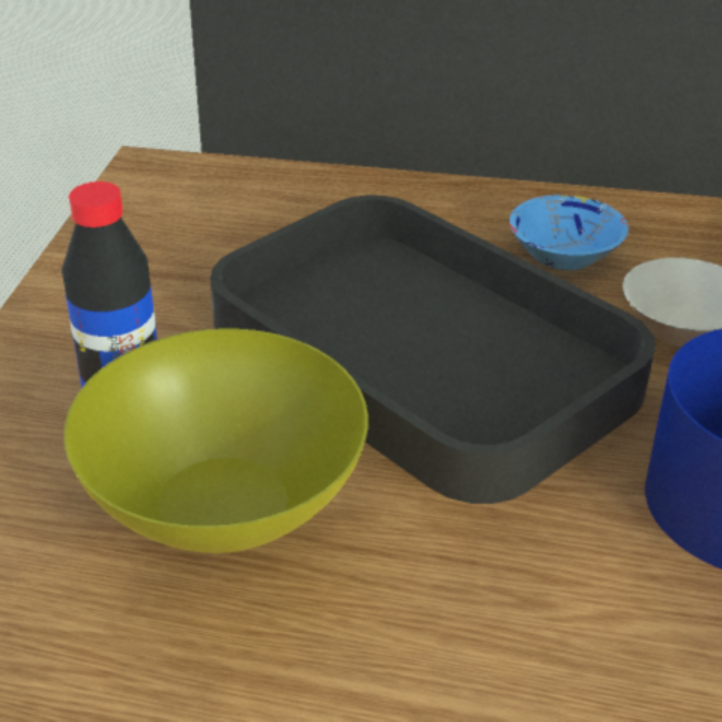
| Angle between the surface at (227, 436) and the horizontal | 45 degrees |
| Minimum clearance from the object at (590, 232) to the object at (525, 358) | 1.5 inches |
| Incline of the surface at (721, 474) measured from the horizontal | 90 degrees |
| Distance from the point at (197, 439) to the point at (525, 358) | 9.1 inches |
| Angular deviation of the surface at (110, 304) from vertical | 0 degrees |
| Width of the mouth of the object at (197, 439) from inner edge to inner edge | 6.5 inches |
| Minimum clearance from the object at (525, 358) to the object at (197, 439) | 1.1 inches |
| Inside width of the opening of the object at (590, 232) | 3.2 inches |
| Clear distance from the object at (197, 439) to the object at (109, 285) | 0.3 inches |
